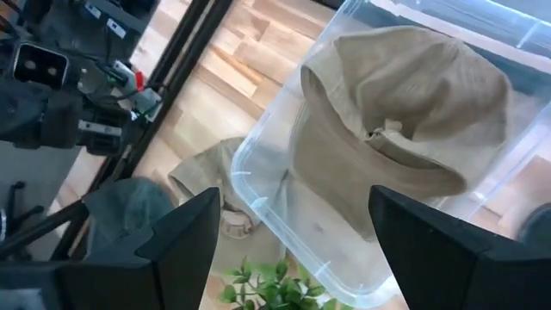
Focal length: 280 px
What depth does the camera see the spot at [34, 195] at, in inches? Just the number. 88
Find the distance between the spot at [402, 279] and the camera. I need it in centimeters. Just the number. 9
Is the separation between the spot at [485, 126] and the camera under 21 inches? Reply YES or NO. YES
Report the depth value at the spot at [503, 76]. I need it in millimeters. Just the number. 213
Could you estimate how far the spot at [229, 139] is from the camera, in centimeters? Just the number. 48
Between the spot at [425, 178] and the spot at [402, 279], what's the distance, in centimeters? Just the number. 16
